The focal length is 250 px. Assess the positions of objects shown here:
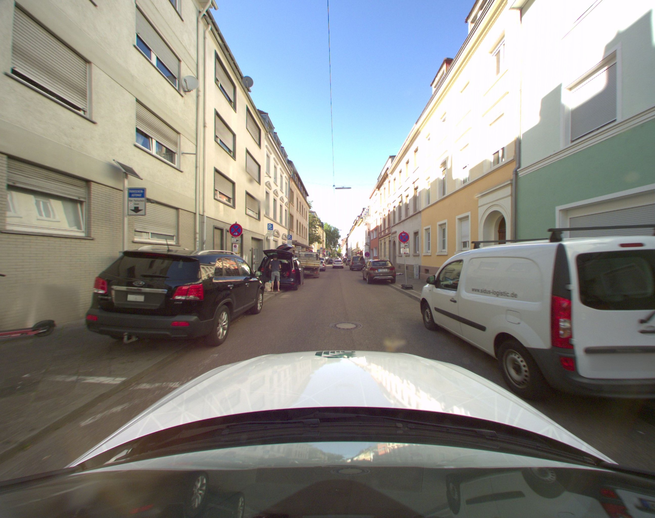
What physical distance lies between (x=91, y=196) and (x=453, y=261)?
8.33m

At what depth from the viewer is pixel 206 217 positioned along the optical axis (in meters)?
10.9

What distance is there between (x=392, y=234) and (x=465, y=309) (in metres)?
23.1

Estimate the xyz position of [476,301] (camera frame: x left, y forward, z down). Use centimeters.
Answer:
(-209, 356, 63)

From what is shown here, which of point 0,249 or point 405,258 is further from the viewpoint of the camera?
point 405,258

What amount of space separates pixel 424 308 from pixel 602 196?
15.6 ft

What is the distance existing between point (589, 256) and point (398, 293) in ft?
30.5

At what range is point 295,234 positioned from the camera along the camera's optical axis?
35.2 m

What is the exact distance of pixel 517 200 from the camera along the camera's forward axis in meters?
8.24

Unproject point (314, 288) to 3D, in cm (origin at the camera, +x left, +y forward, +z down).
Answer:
(90, 1295, 161)

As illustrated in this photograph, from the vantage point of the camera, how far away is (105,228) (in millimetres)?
6302

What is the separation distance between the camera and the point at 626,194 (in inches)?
203

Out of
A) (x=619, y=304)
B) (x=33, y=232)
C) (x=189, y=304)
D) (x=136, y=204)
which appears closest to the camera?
(x=619, y=304)

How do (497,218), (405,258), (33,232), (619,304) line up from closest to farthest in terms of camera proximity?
(619,304) → (33,232) → (497,218) → (405,258)

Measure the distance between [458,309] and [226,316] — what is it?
419 centimetres

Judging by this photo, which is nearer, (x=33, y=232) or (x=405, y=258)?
(x=33, y=232)

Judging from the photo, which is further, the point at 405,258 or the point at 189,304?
the point at 405,258

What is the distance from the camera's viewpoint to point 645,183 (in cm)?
485

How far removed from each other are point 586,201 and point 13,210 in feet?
40.1

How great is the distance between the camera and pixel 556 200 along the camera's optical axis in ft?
22.3

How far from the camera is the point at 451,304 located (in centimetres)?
430

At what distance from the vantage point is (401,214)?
23.7 metres

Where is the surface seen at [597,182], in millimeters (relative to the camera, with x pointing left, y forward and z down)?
(-6216, 5747, -1733)
